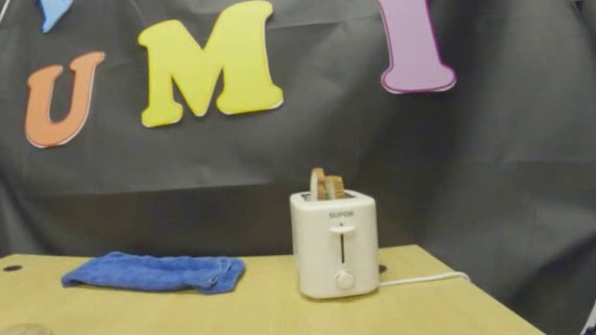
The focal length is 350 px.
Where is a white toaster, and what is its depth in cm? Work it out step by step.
Pixel: (334, 222)
Edges: (293, 246), (376, 241)
Span in pixels = sqrt((376 - 293)^2 + (246 - 241)^2) = 83 px
Real span ≈ 12.8 cm
Depth = focal length * real span / span in pixels = 350 * 12.8 / 83 = 54.0 cm
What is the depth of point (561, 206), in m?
0.55
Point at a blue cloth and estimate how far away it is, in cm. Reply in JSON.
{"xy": [136, 272], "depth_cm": 64.2}
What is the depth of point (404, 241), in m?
0.75
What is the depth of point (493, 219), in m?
0.64
